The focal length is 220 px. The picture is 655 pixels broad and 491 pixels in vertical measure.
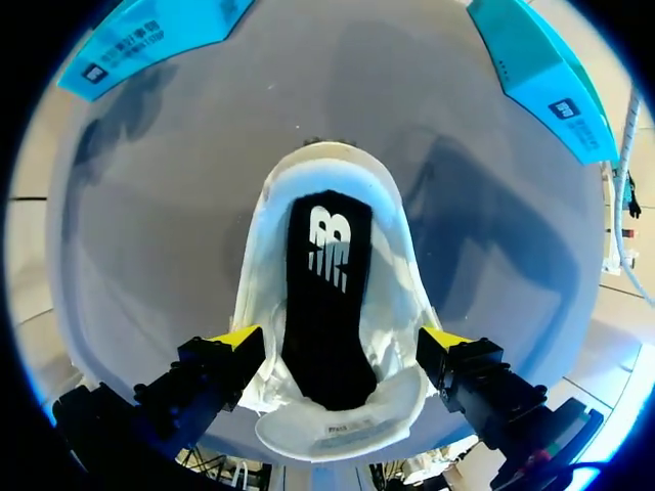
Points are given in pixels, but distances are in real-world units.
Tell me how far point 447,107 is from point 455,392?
265 millimetres

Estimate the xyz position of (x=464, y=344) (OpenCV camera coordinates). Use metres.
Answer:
(0.051, 0.039, 0.074)

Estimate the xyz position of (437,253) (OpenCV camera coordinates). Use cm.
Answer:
(9.7, 0.2, 20.2)

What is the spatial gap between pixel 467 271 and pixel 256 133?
0.259 meters

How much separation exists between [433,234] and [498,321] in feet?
0.561

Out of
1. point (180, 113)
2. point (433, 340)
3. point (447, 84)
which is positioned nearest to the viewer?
point (433, 340)

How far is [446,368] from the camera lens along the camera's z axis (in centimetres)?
6.9

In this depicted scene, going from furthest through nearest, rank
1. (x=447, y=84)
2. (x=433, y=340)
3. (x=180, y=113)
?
(x=447, y=84) > (x=180, y=113) > (x=433, y=340)

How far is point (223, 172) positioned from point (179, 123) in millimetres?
97

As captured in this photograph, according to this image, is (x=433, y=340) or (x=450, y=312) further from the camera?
(x=450, y=312)

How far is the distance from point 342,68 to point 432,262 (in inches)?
9.00

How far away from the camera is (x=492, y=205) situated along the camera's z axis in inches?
8.08

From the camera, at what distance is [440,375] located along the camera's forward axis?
0.240ft

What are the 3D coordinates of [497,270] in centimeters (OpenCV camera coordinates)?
(19.4, 2.3, 21.6)

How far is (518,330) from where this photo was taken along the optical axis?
237 millimetres

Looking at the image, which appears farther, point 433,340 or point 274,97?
point 274,97

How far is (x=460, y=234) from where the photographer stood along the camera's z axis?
203 mm

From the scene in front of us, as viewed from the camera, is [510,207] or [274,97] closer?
[274,97]

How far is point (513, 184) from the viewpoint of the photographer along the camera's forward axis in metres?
0.207

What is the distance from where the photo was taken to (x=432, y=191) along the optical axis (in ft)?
0.638

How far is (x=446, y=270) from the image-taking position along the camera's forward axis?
0.206 metres

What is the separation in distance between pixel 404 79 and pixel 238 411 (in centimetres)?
44.9

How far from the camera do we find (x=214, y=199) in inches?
6.74
